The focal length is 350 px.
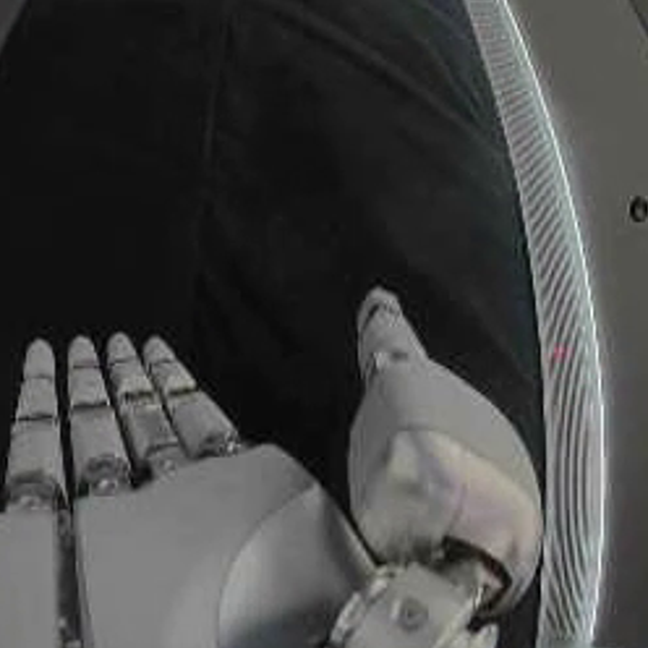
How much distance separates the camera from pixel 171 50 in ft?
2.16

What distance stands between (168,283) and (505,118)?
160.9 cm

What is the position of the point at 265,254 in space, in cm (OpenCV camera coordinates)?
(-12.2, -11.5, 72.3)

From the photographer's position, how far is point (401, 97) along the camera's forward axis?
106.4cm

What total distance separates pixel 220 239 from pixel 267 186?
0.15 meters

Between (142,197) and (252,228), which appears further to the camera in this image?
(252,228)

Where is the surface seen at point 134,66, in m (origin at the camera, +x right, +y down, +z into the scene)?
(-0.409, -0.451, 0.606)

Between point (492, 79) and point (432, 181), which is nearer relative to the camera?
point (432, 181)

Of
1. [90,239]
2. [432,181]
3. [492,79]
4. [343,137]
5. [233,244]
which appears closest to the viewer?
[90,239]

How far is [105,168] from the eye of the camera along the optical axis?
0.56 meters

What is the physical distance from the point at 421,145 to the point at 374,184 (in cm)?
28.7

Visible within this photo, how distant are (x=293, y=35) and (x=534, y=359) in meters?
1.24

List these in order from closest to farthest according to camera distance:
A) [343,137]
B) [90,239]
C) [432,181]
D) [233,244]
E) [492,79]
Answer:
1. [90,239]
2. [233,244]
3. [343,137]
4. [432,181]
5. [492,79]

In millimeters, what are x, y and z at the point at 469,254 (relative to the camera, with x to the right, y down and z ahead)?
(480, -166, 1113)

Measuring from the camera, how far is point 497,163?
135.0 cm

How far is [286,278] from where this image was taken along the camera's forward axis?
743 millimetres

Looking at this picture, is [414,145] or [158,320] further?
[414,145]

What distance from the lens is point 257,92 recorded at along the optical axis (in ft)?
2.52

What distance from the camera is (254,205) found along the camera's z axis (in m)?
0.72

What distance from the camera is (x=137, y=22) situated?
24.28 inches

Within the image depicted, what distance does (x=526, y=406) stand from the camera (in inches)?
46.67

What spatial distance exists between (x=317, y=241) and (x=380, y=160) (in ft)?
1.05

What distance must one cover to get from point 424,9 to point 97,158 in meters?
1.48
